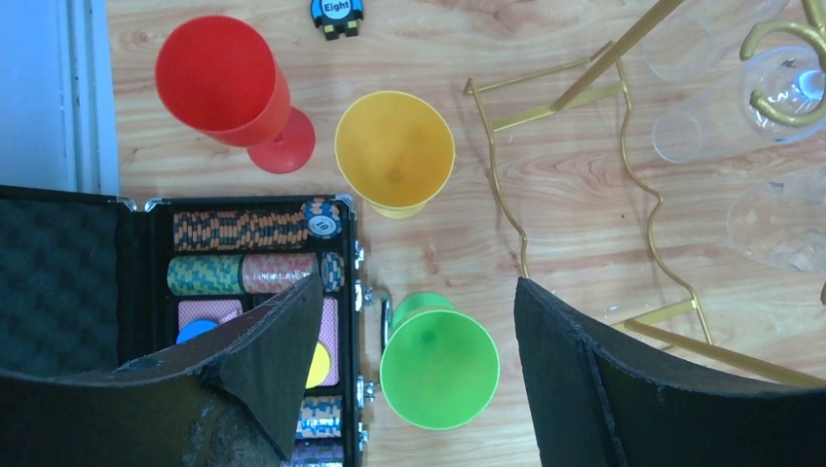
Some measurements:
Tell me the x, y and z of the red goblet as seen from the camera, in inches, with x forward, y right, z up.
[13.2, -6.3, 5.0]
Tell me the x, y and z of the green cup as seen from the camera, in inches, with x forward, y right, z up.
[13.3, 0.6, -3.8]
